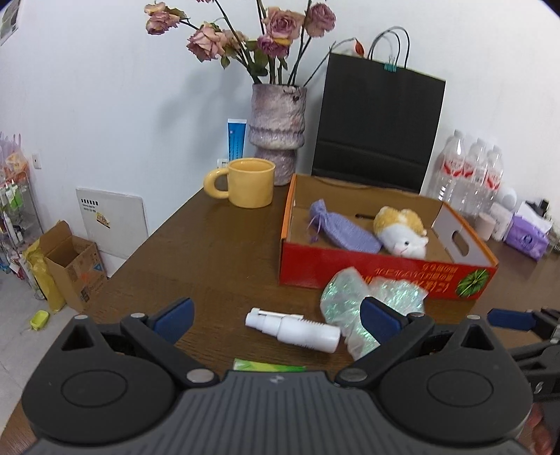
If tape were laid horizontally from the left edge of the picture, which would it reach only using more tape, the yellow mug or the lilac drawstring pouch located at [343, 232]?
The lilac drawstring pouch
Suppose the arm on whichever side of the frame is closer handles the black paper bag located at [380, 117]. Is that the left-side arm?
No
In the camera image, which way should you not move to go from the yellow mug toward the lilac drawstring pouch, right or left?
Left
